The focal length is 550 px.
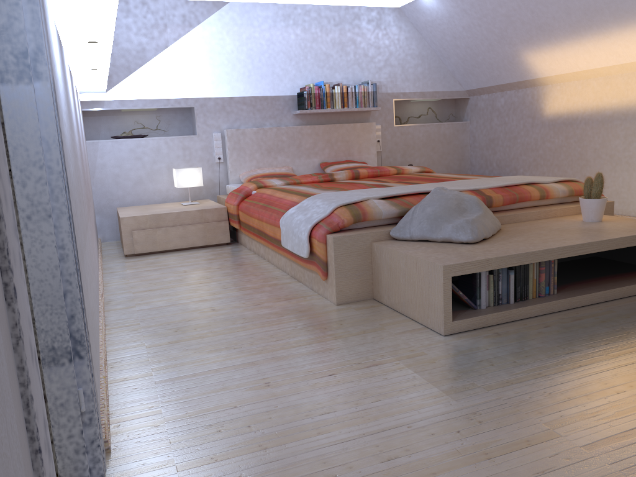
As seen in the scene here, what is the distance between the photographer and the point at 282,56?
560 centimetres

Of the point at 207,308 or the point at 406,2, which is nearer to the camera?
the point at 207,308

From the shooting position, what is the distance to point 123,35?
16.5 ft

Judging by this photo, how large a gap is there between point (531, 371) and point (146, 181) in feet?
13.9

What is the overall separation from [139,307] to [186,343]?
2.31 ft

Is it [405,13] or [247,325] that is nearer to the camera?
[247,325]

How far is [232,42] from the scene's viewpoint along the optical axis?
17.7ft

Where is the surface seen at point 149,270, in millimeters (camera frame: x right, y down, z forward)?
(-1193, 226, 3897)

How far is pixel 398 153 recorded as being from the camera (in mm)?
6247

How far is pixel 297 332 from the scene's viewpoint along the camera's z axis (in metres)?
2.46

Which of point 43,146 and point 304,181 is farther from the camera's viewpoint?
point 304,181

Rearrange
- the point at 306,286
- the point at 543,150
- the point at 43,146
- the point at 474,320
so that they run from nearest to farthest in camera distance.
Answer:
the point at 43,146, the point at 474,320, the point at 306,286, the point at 543,150

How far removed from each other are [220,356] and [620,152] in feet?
13.3

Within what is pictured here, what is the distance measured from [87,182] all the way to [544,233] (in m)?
2.84

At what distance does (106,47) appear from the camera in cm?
285

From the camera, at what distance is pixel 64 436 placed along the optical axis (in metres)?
1.38

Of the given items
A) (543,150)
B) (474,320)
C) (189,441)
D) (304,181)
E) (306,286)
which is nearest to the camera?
(189,441)

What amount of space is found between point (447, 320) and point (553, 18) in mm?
3497

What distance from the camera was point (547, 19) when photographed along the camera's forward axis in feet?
15.3

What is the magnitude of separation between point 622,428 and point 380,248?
4.65ft

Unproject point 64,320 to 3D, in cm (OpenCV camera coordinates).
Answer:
(-62, 20, 134)

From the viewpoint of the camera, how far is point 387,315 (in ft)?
8.60

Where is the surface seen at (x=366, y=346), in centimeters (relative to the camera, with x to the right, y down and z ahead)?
(20, 44, 225)
